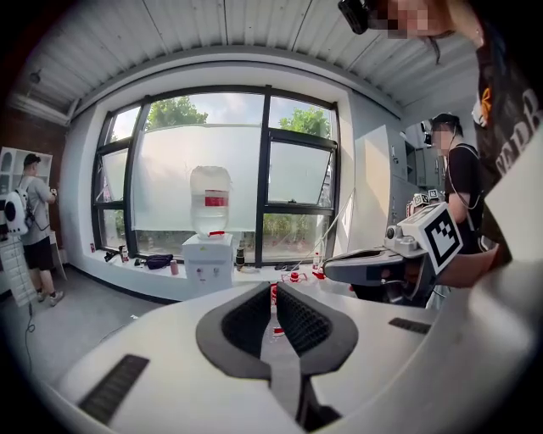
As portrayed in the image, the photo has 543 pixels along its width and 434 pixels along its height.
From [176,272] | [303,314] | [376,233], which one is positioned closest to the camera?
[303,314]

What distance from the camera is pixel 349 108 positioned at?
113.6 cm

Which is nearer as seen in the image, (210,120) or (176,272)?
(176,272)

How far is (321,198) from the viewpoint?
156.4 centimetres

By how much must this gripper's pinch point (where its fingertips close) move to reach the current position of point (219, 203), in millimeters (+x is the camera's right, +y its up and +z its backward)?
(-349, 157, -660)

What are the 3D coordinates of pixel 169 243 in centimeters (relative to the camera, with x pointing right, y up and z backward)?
(-127.8, -29.9, -131.0)

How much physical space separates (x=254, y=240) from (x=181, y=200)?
0.96 metres

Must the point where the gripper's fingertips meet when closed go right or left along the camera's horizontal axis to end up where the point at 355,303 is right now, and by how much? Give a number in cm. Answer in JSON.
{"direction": "right", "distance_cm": 3.8}

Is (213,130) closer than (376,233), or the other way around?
(376,233)

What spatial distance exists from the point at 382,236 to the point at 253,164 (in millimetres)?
1443

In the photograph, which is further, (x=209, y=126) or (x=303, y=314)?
(x=209, y=126)

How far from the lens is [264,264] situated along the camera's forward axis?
4.741 ft

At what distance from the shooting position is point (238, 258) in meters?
1.30

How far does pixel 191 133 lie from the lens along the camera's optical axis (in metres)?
1.19

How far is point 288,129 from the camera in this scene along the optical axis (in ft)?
4.44

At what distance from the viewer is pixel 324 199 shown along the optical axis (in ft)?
5.17

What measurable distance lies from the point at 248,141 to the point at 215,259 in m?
1.28

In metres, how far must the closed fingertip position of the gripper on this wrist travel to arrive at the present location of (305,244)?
1.62

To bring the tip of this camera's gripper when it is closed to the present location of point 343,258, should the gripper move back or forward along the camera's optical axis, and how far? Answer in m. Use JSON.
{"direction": "forward", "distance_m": 0.072}

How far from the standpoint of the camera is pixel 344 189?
1.39 meters

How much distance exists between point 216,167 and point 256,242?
874 millimetres

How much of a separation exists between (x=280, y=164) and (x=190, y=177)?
965 mm

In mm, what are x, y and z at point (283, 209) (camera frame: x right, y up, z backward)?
(114, 107, -1415)

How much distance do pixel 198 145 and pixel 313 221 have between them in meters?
1.67

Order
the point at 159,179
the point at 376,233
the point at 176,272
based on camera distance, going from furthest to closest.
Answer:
the point at 159,179 > the point at 176,272 > the point at 376,233

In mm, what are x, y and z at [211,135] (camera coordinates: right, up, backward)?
(-710, 972, -1239)

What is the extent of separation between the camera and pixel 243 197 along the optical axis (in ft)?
4.52
